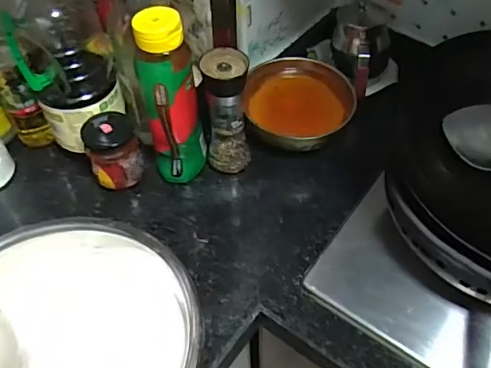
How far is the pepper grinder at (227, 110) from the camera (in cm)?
67.1
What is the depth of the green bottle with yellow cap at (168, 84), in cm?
63.0
